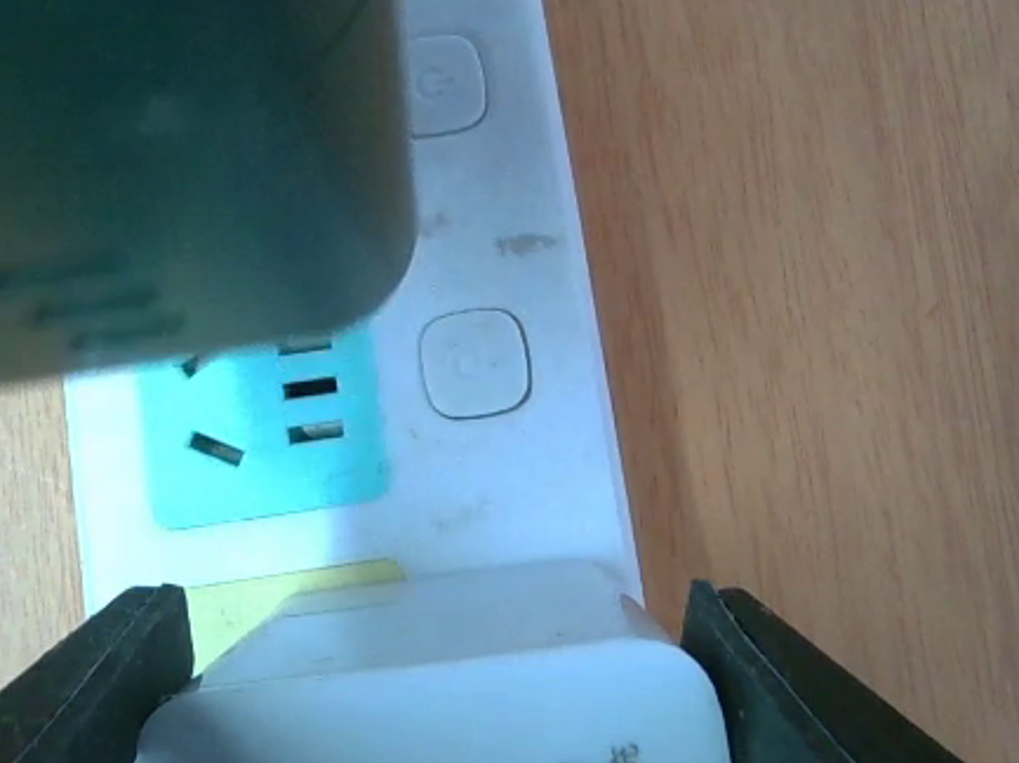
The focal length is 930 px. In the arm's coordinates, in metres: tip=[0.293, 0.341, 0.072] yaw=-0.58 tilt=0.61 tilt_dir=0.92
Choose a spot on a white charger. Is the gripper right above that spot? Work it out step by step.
White charger: pixel (474, 726)
Spot straight below the gripper: (434, 636)
Gap right in the picture ≈ 0.002 m
Gap up in the picture ≈ -0.003 m
Picture right, in the arm's axes = (cos(yaw), sin(yaw)) = (cos(-0.58), sin(-0.58)) = (0.836, -0.548)
Picture up, in the arm's axes = (-sin(yaw), cos(yaw)) = (0.548, 0.836)
Move = gap right · picture right + gap up · picture up = 0.002 · (0.836, -0.548) + (-0.003) · (0.548, 0.836) = (0.000, -0.004) m
Target = tip + move = (0.293, 0.341) + (0.000, -0.004) = (0.293, 0.337) m
Length of the move = √(0.000² + (-0.004)²) = 0.004 m
Lined up (within 0.02 m)? 0.004 < 0.02, so yes
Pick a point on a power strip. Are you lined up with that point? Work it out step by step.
Power strip: pixel (474, 420)
Spot straight below the gripper: (434, 636)
Gap right in the picture ≈ 0.006 m
Gap up in the picture ≈ 0.023 m
Picture right, in the arm's axes = (cos(yaw), sin(yaw)) = (cos(-0.58), sin(-0.58)) = (0.836, -0.548)
Picture up, in the arm's axes = (-sin(yaw), cos(yaw)) = (0.548, 0.836)
Move = gap right · picture right + gap up · picture up = 0.006 · (0.836, -0.548) + 0.023 · (0.548, 0.836) = (0.018, 0.016) m
Target = tip + move = (0.293, 0.341) + (0.018, 0.016) = (0.311, 0.357) m
Length of the move = √(0.018² + 0.016²) = 0.024 m
Lined up (within 0.02 m)? 0.024 ≥ 0.02, so no
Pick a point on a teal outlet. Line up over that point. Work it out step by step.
Teal outlet: pixel (264, 432)
Spot straight below the gripper: (434, 636)
Gap right in the picture ≈ -0.023 m
Gap up in the picture ≈ 0.022 m
Picture right, in the arm's axes = (cos(yaw), sin(yaw)) = (cos(-0.58), sin(-0.58)) = (0.836, -0.548)
Picture up, in the arm's axes = (-sin(yaw), cos(yaw)) = (0.548, 0.836)
Move = gap right · picture right + gap up · picture up = -0.023 · (0.836, -0.548) + 0.022 · (0.548, 0.836) = (-0.007, 0.031) m
Target = tip + move = (0.293, 0.341) + (-0.007, 0.031) = (0.286, 0.372) m
Length of the move = √((-0.007)² + 0.031²) = 0.032 m
Already lined up (within 0.02 m)? 0.032 ≥ 0.02, so no
